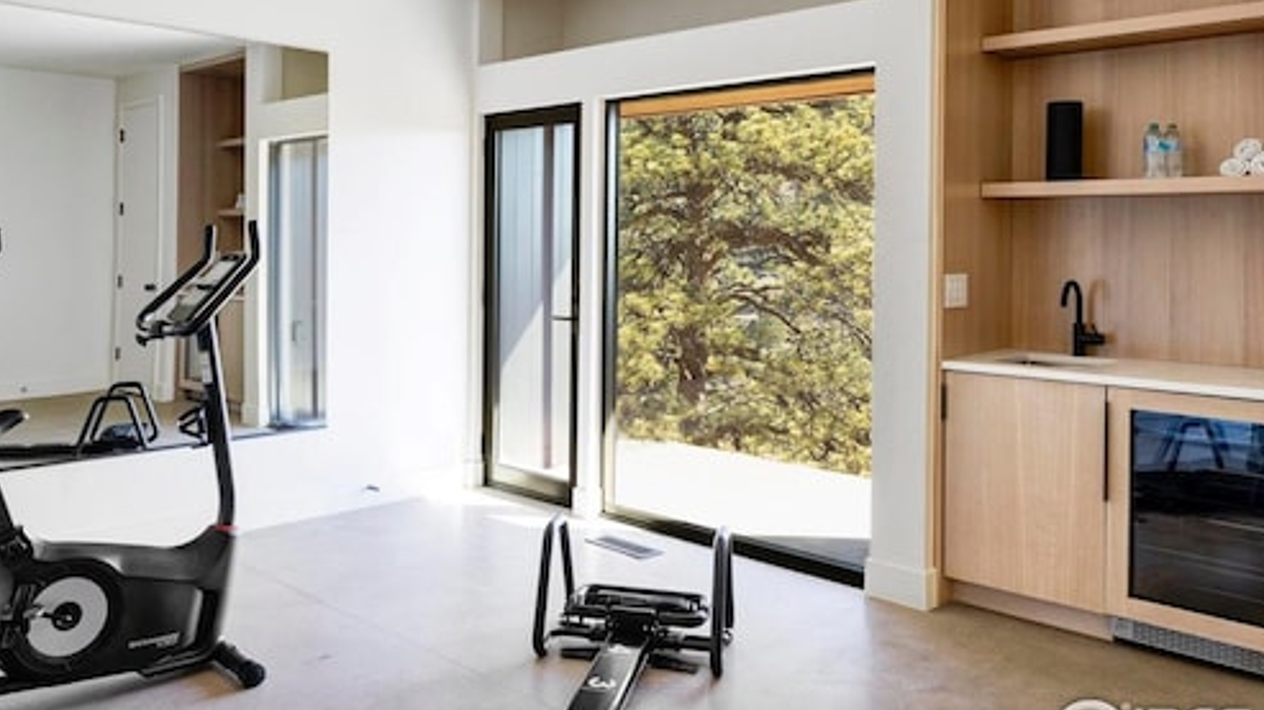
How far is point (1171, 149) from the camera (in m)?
3.721
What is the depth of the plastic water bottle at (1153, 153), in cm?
375.0
